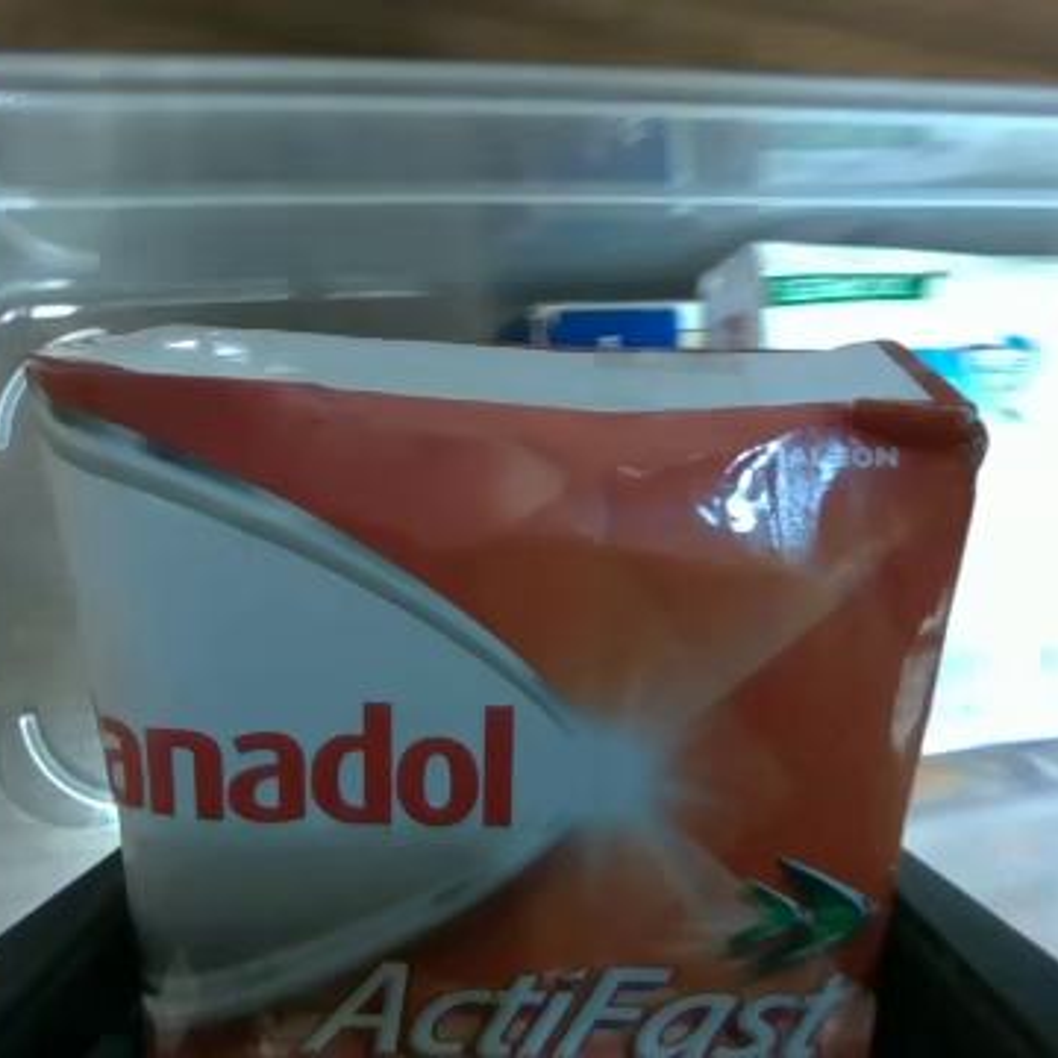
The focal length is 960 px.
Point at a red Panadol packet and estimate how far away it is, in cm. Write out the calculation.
Position in the image: (518, 592)
Endpoints: (96, 691), (928, 696)
Size in pixels = sqrt((928 - 96)^2 + (696 - 691)^2) = 832 px
Actual size: about 5.9 cm
Depth = focal length * actual size / size in pixels = 960 * 5.9 / 832 = 6.8 cm
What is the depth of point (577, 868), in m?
0.067
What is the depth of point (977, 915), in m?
0.071
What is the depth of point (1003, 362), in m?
0.170
